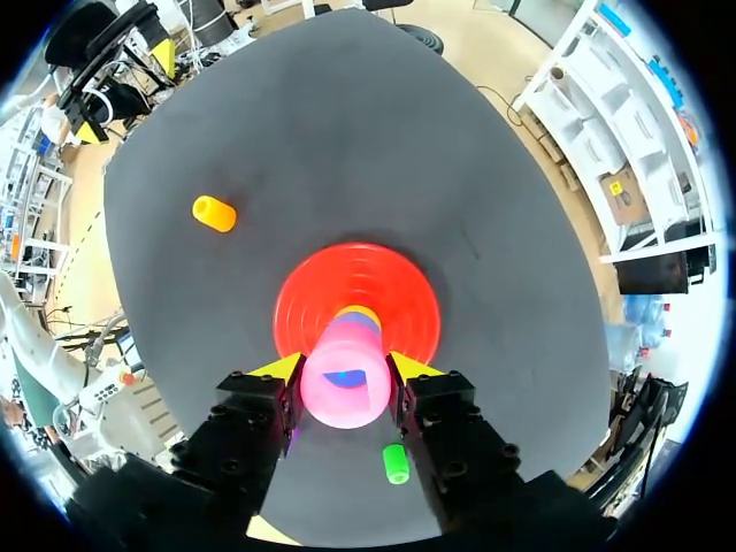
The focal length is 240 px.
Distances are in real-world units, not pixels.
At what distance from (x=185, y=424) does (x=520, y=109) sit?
190.9cm

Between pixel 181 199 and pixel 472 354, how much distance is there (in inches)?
16.94

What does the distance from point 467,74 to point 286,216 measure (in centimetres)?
165.4

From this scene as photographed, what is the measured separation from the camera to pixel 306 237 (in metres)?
0.26

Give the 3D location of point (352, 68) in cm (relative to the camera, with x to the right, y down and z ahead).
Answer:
(-0.2, -30.5, 27.8)

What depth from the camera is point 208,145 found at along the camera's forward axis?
277mm

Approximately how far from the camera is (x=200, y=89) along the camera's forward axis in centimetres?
28.9

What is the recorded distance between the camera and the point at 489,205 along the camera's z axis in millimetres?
256

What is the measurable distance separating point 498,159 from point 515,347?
0.805 ft

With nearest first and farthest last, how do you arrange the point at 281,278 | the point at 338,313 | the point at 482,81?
the point at 338,313 < the point at 281,278 < the point at 482,81

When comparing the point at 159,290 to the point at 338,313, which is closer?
the point at 338,313

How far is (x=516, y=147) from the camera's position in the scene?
0.26 meters

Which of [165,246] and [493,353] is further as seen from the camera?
[165,246]

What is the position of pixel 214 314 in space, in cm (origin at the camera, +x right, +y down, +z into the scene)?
(-17.0, 5.7, 25.9)

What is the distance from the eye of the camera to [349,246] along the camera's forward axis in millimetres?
237

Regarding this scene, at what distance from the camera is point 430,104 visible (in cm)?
26.8

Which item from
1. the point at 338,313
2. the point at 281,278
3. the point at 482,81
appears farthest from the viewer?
the point at 482,81

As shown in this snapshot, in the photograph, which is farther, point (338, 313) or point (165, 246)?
point (165, 246)

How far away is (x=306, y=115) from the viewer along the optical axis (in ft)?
0.90

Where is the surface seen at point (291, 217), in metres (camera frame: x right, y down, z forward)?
(-0.070, -0.056, 0.263)

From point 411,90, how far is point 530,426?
0.52m

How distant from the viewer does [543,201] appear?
25.3cm

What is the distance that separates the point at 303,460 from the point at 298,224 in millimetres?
301
